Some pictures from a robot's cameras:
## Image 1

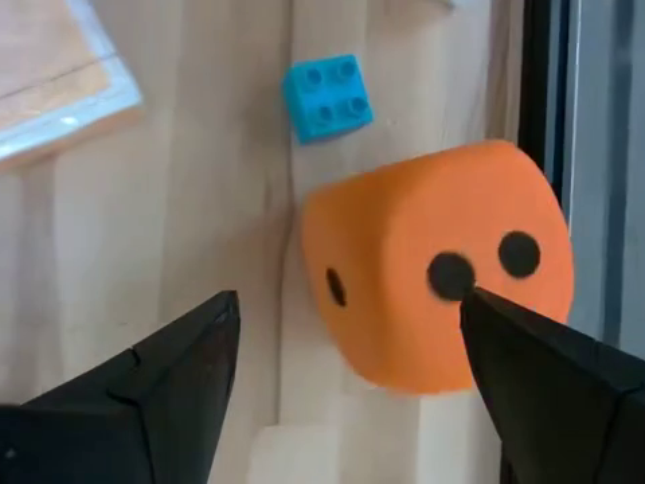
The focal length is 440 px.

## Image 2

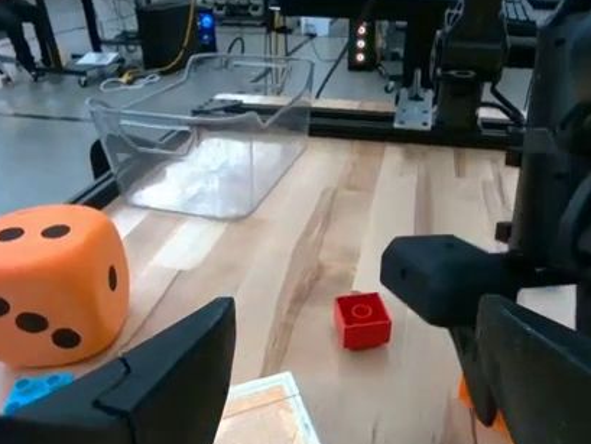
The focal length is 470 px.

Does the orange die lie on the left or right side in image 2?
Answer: left
